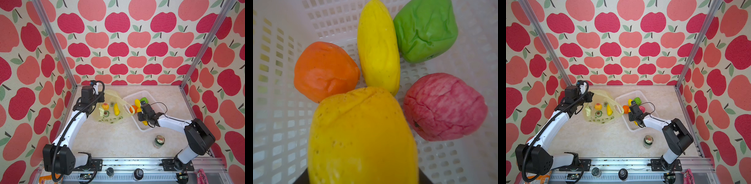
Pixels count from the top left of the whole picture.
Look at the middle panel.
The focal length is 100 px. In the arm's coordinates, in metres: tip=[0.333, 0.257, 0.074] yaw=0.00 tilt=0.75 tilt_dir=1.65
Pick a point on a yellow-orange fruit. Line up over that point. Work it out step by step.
Yellow-orange fruit: at (361, 135)
Spot straight below the gripper: (360, 146)
Gap right in the image ≈ 0.004 m
Gap up in the image ≈ 0.015 m
Image right, in the arm's axes = (cos(yaw), sin(yaw)) = (cos(0.00), sin(0.00)) = (1.000, 0.000)
Image up, in the arm's axes = (-sin(yaw), cos(yaw)) = (0.000, 1.000)
Move = gap right * image right + gap up * image up = 0.004 * (1.000, 0.000) + 0.015 * (0.000, 1.000) = (0.004, 0.015) m
Goal = tip + move = (0.333, 0.257) + (0.004, 0.015) = (0.337, 0.272) m
Distance to move = sqrt(0.004^2 + 0.015^2) = 0.016 m
Lined up to begin with (within 0.02 m)? 0.016 < 0.02, so yes
